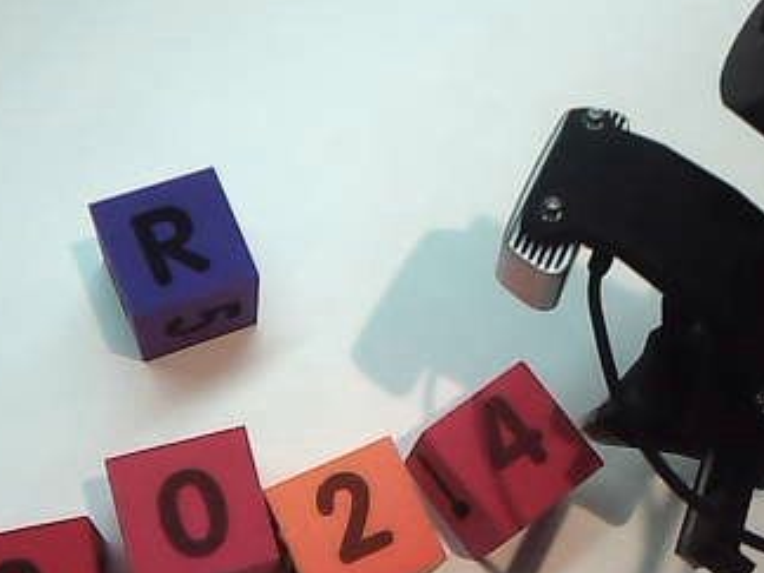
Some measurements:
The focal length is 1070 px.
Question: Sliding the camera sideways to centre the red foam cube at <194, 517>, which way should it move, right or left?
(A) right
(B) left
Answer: B

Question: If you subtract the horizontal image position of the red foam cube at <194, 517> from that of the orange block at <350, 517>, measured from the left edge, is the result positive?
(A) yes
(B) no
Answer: A

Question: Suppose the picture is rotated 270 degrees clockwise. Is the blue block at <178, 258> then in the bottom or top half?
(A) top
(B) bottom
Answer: B

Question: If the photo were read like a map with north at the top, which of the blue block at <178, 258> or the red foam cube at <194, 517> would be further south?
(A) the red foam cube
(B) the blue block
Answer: A

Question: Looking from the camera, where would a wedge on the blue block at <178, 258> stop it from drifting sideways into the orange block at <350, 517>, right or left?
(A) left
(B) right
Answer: B

